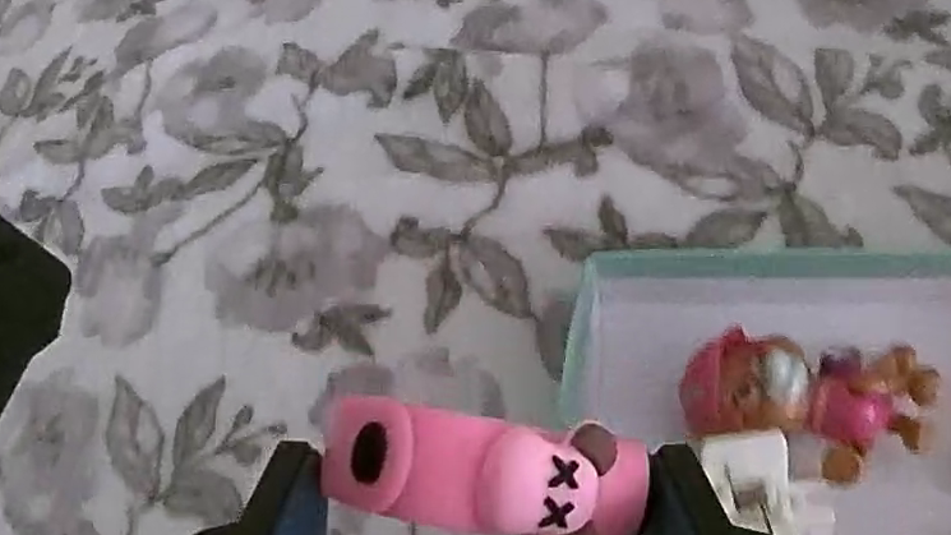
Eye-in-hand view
Measured along its longest side, the pink smartwatch is about 4.6 centimeters.
The scene depth at the pink smartwatch is 9.7 centimeters.
